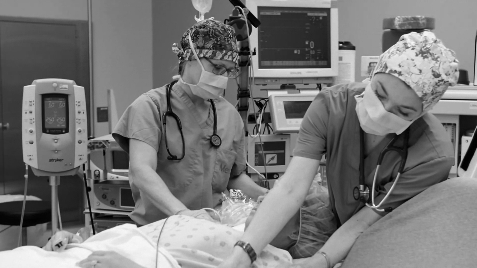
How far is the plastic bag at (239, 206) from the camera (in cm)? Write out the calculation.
Edges: (220, 207), (253, 207)
True size ~ 11.7 cm
Apparent size = 253 - 220 = 33 px
Focal length ~ 480 px
Distance from the camera = focal length * true size / apparent size = 480 * 11.7 / 33 = 170.2 cm
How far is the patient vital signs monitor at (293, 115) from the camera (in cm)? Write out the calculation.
Edges: (268, 97), (315, 97)
True size ~ 23.7 cm
Apparent size = 315 - 268 = 47 px
Distance from the camera = focal length * true size / apparent size = 480 * 23.7 / 47 = 242.0 cm
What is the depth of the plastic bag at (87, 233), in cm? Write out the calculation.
Edges: (77, 235), (96, 222)
True size ~ 7.7 cm
Apparent size = sqrt((96 - 77)**2 + (235 - 222)**2) = 23 px
Distance from the camera = focal length * true size / apparent size = 480 * 7.7 / 23 = 160.7 cm
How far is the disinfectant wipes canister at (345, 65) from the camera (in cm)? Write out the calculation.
Edges: (346, 41), (344, 83)
True size ~ 23.5 cm
Apparent size = sqrt((346 - 344)**2 + (83 - 41)**2) = 42 px
Distance from the camera = focal length * true size / apparent size = 480 * 23.5 / 42 = 268.6 cm
